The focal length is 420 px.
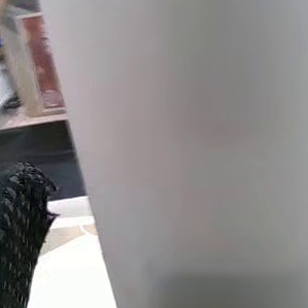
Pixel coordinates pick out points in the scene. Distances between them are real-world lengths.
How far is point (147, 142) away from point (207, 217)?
13 millimetres

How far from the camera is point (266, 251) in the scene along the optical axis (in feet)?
0.188

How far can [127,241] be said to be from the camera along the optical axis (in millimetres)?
62

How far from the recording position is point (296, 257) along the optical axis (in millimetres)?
58

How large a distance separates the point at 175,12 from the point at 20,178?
49mm

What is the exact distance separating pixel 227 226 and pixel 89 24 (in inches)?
1.31

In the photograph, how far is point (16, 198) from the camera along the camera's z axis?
0.253 ft

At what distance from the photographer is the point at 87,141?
0.196ft

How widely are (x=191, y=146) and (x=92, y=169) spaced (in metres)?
0.015

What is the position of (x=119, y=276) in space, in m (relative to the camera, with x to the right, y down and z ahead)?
(-0.006, 0.020, 0.067)

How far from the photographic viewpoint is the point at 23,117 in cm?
81.2

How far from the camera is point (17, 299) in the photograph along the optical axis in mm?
68

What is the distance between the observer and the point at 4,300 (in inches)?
2.50

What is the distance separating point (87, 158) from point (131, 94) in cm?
1.2

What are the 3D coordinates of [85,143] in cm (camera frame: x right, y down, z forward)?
(-1.0, -0.1, 6.0)

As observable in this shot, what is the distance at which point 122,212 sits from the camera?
60 millimetres

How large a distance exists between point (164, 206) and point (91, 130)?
0.015m

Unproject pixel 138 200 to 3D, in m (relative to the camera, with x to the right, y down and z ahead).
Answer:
(-0.002, 0.006, 0.058)
